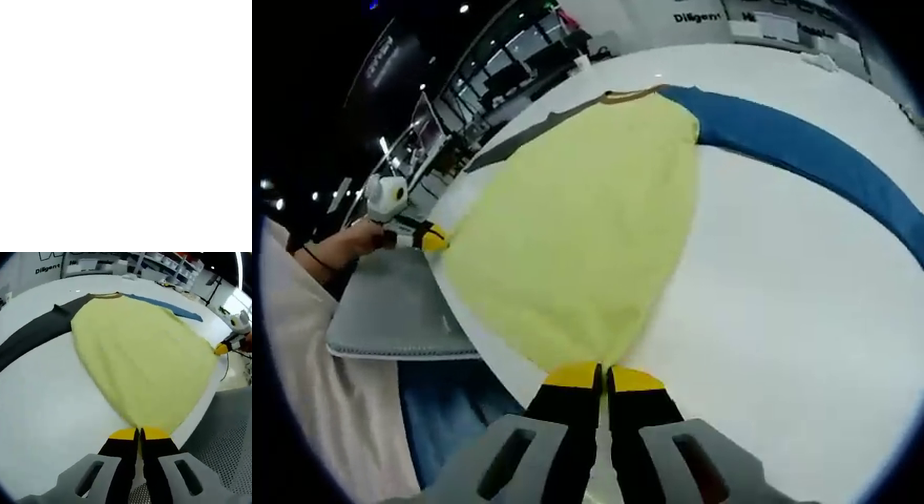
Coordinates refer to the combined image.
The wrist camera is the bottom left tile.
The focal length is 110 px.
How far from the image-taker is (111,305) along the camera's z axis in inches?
10.26

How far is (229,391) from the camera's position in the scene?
0.534 feet

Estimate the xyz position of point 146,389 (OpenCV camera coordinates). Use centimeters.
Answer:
(2.8, 1.6, 15.1)

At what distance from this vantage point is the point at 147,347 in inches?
7.79

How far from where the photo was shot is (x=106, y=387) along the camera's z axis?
141 millimetres

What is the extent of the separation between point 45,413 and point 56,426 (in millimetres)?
22

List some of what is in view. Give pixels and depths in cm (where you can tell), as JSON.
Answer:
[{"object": "garment", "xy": [139, 357], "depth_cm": 18.0}, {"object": "grey mesh chair", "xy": [244, 441]}]

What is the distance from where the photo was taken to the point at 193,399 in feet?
0.518

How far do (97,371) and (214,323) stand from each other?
0.881 metres

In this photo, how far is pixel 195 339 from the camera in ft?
0.900

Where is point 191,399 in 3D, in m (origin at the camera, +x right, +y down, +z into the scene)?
(0.106, 0.035, 0.157)

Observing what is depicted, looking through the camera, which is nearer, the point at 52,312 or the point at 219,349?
the point at 52,312

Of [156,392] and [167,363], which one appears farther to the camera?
[167,363]

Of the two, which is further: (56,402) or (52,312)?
(52,312)

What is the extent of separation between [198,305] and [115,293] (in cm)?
109.0

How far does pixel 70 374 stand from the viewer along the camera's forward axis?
0.456ft

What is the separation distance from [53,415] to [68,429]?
2.4 centimetres

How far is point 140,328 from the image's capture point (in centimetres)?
22.5
